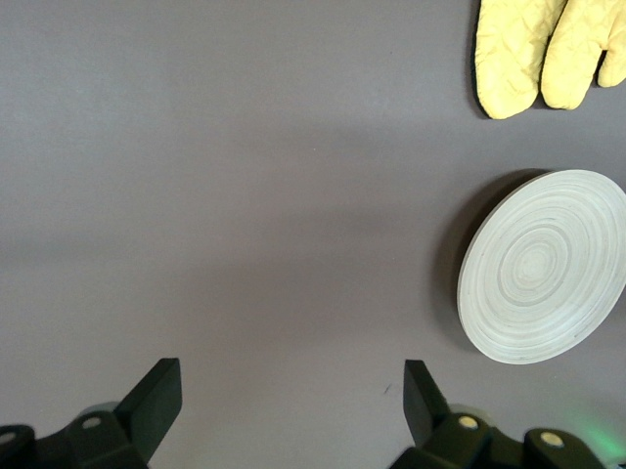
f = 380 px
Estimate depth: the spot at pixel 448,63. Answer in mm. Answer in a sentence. From the viewpoint of this photo, the spot at pixel 448,63 is 452 mm away.
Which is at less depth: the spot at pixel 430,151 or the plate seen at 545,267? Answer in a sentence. Of the spot at pixel 430,151 and the plate seen at 545,267, the one in front from the camera's view is the spot at pixel 430,151.
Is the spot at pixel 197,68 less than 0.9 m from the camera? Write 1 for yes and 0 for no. 1
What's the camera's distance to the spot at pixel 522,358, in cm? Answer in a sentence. The spot at pixel 522,358 lies at roughly 57.8 cm from the camera.
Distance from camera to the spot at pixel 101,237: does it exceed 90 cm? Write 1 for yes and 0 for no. 0
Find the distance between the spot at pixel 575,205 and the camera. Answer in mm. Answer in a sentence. From the lens, the spot at pixel 575,205 is about 532 mm away.
